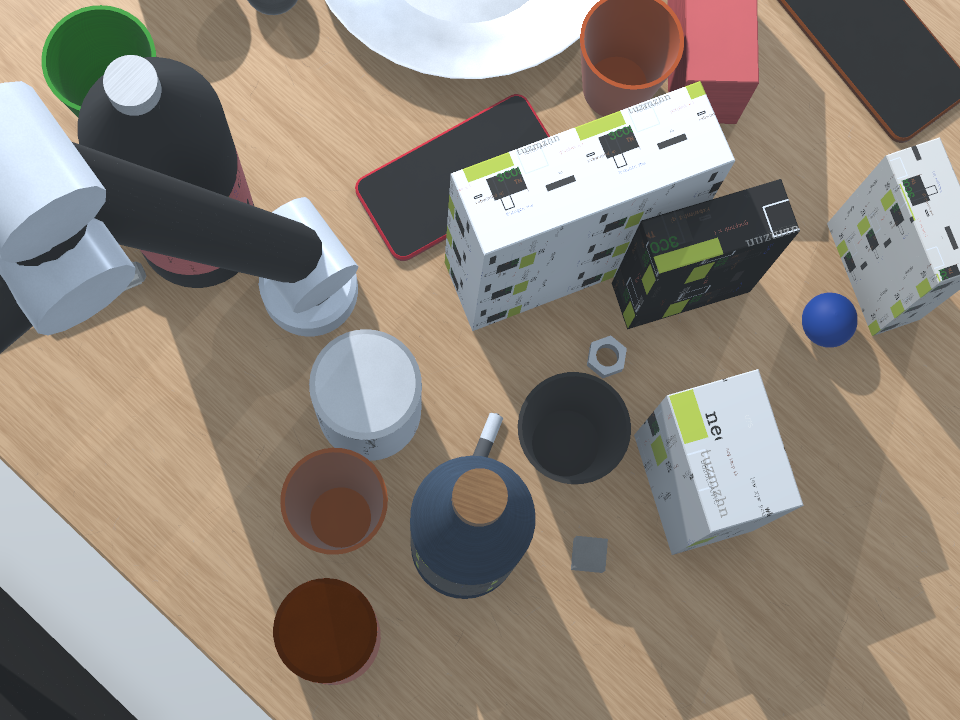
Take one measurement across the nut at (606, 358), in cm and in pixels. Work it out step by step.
True size ≈ 3.1 cm
Edge pixels: (603, 377), (610, 336)
Size in the image = √((610 - 603)² + (377 - 336)²) = 42 px
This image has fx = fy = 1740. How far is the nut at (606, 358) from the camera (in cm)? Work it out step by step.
Distance = focal length × true size / size in the image = 1740 × 3.1 / 42 = 128.4 cm
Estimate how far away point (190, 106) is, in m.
1.013
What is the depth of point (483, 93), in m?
1.299
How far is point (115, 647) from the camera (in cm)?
200.2
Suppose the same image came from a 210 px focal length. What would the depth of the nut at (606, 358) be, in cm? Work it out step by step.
Distance = focal length × true size / size in the image = 210 × 3.1 / 42 = 15.5 cm
